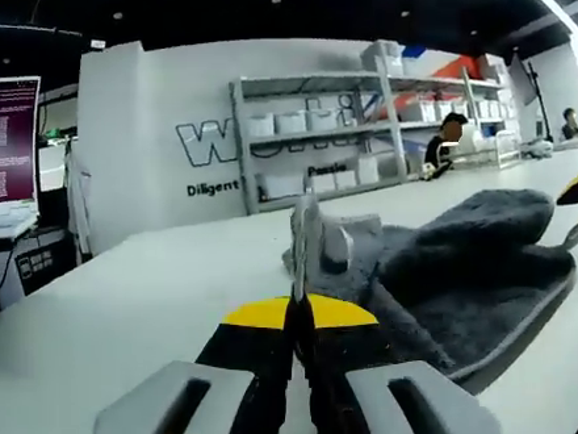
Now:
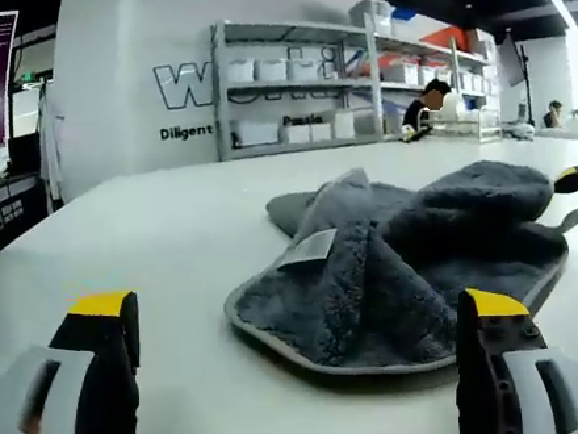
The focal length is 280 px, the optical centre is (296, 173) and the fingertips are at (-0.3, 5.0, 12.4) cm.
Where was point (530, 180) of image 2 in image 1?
[529, 202]
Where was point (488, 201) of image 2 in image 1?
[480, 232]
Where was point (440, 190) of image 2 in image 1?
[434, 227]
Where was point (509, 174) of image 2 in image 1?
[508, 199]
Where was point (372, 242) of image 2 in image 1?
[372, 283]
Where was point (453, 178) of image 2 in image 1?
[452, 213]
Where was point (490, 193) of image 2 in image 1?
[484, 224]
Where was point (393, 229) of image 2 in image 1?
[388, 270]
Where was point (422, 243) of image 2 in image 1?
[416, 281]
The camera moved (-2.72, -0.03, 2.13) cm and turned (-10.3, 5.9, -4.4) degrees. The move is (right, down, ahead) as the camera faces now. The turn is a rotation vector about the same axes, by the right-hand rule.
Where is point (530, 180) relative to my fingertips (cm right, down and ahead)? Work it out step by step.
In image 1: (529, 202)
Lens distortion: too large to triangulate
Estimated depth ≈ 19.5 cm
Right of the camera ≈ 22.1 cm
Down from the camera ≈ 0.7 cm
Offset = (right, down, depth) - fingertips = (22.1, 0.7, 19.5) - (-0.3, 5.0, 12.4) = (22.4, -4.3, 7.1) cm
Between the fingers? no
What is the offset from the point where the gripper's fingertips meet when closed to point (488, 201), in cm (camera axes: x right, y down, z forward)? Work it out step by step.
In image 1: (480, 232)
Lens distortion: too large to triangulate
Estimated depth ≈ 18.2 cm
Right of the camera ≈ 15.2 cm
Down from the camera ≈ 2.2 cm
Offset = (right, down, depth) - fingertips = (15.2, 2.2, 18.2) - (-0.3, 5.0, 12.4) = (15.5, -2.8, 5.8) cm
Between the fingers? no
